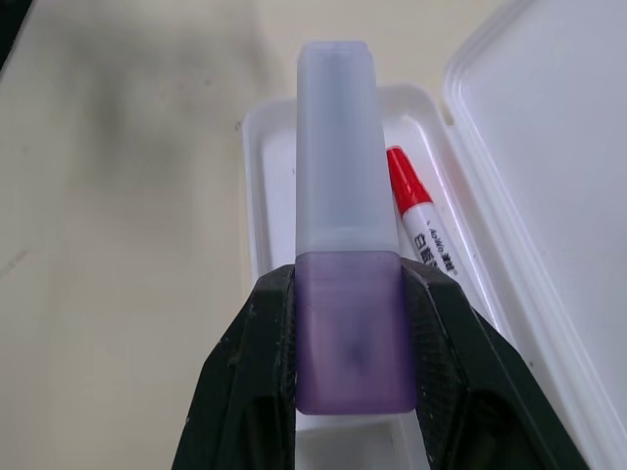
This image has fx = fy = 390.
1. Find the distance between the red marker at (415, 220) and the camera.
158 mm
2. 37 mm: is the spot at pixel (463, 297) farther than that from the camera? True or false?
true
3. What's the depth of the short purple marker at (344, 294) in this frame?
88 mm
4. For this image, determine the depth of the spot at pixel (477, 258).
157 mm
